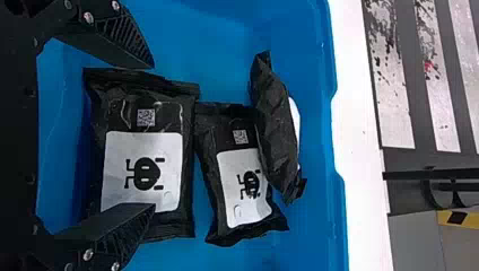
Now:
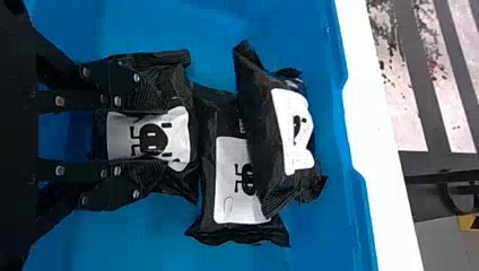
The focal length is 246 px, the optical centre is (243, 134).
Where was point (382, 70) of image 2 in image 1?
[377, 67]
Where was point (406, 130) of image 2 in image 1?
[395, 127]
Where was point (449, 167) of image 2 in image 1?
[433, 165]
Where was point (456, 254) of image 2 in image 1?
[431, 245]
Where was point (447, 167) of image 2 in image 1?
[432, 164]
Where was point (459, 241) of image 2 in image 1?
[435, 233]
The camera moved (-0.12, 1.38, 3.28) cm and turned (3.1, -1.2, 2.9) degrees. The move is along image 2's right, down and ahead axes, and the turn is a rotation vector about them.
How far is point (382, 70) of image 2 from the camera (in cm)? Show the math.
In image 1: (377, 67)
Lens distortion: small
With the camera's turn undone = (377, 67) rotated by (-3.1, 1.2, -2.9) degrees = (379, 74)
Parallax in y = 74 - 70 = 4 px, too small to triangulate
Estimated depth ~ 166.8 cm
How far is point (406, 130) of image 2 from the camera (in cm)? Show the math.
In image 1: (395, 127)
Lens distortion: small
With the camera's turn undone = (395, 127) rotated by (-3.1, 1.2, -2.9) degrees = (402, 132)
Parallax in x = 402 - 406 = -4 px, too small to triangulate
Estimated depth ~ 162.2 cm
